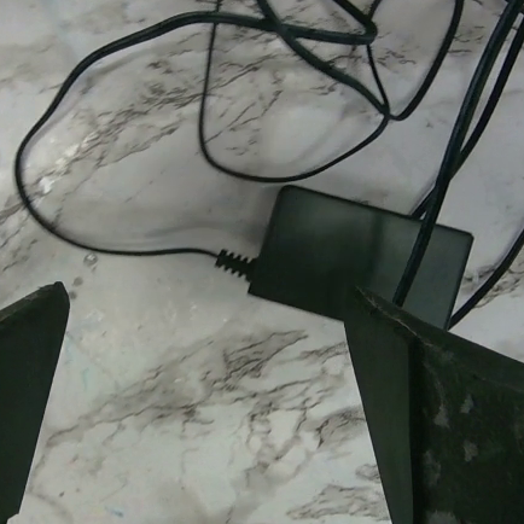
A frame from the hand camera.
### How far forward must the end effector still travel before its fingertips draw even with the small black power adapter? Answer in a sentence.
The remaining forward travel before the fingers are even with the small black power adapter is 2.7 centimetres.

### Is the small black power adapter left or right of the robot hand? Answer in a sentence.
With respect to the fingers, the small black power adapter is located on the right.

